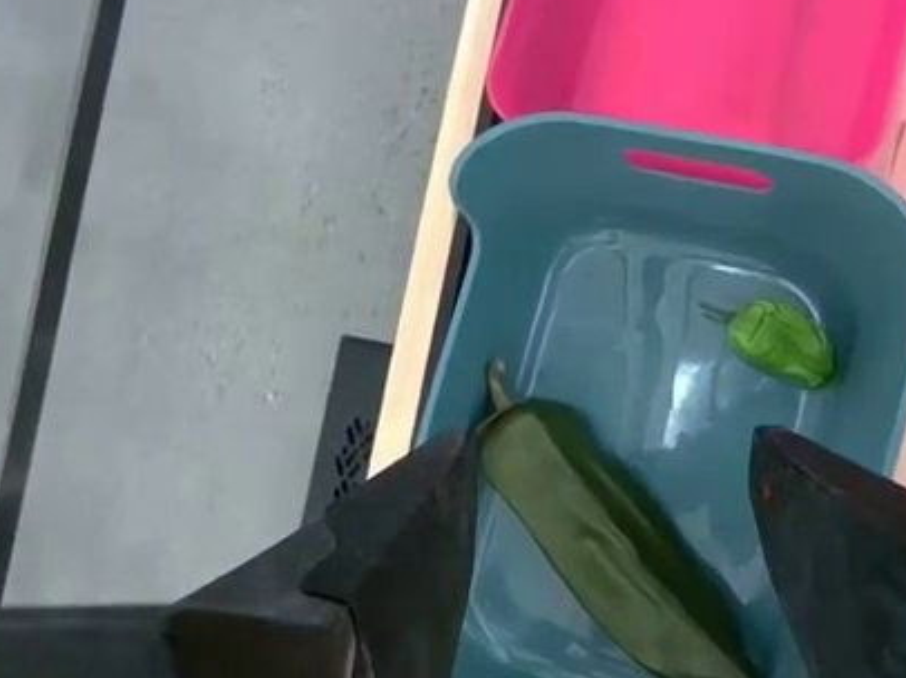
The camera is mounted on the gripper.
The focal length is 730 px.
Q1. To hide the green pepper @ (632, 572), which half of the photo should you cover, the right or left?
A1. right

Q2. To centre the teal basket @ (641, 226) in a zoomed-in view, which direction should the image itself be dragged, left or right?
A2. left

